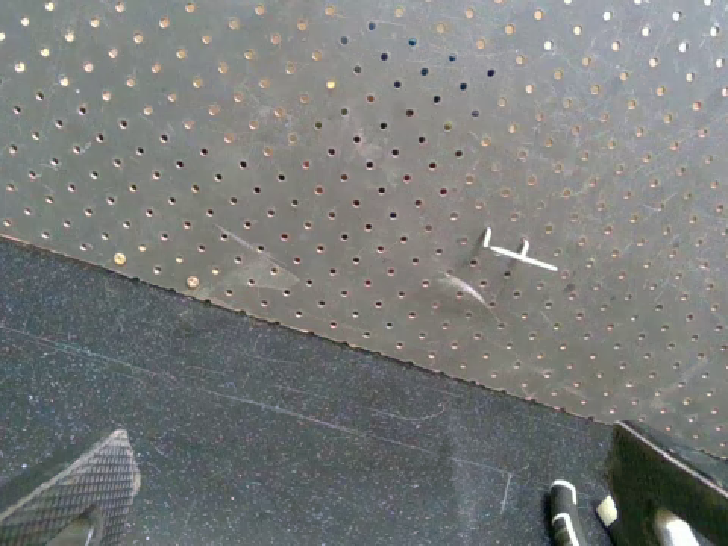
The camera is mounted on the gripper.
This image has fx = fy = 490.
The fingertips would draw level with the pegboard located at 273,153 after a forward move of 244 mm.
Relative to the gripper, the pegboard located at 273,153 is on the left.
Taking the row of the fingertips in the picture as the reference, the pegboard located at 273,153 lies above it.
